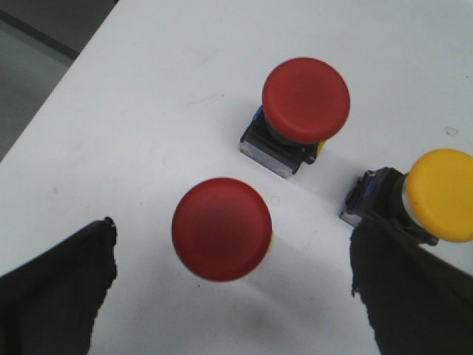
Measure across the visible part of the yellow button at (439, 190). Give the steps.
True size ≈ 3.7 cm
Opposite edges: (439, 149), (439, 237)
Apparent size = 237 - 149 = 88 px
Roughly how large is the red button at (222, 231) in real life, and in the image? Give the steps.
True size ≈ 3.8 cm
Opposite edges: (222, 177), (222, 280)
Apparent size = 280 - 177 = 103 px
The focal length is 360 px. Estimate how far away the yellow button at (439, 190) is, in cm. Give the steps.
Distance from the camera = focal length · true size / apparent size = 360 · 3.7 / 88 = 15.1 cm
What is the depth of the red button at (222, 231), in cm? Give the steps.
Distance from the camera = focal length · true size / apparent size = 360 · 3.8 / 103 = 13.3 cm
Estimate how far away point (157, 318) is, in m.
0.198
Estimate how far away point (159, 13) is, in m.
0.242
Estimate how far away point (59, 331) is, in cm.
8.1
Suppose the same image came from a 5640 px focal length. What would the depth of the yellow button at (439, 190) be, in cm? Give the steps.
Distance from the camera = focal length · true size / apparent size = 5640 · 3.7 / 88 = 237.1 cm
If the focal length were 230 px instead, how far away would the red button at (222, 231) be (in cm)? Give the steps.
Distance from the camera = focal length · true size / apparent size = 230 · 3.8 / 103 = 8.5 cm
